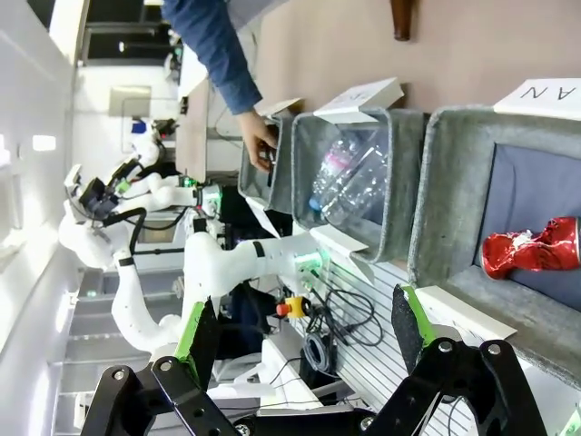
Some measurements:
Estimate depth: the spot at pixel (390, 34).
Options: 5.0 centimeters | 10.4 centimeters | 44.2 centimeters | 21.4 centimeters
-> 44.2 centimeters
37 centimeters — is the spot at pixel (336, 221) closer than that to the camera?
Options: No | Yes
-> No
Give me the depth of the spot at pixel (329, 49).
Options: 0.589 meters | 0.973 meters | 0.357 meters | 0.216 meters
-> 0.589 meters
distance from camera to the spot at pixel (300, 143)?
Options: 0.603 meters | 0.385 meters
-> 0.603 meters
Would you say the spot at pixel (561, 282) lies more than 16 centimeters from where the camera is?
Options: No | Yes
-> Yes
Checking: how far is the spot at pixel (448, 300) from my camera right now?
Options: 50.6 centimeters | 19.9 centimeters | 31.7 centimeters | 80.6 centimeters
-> 31.7 centimeters
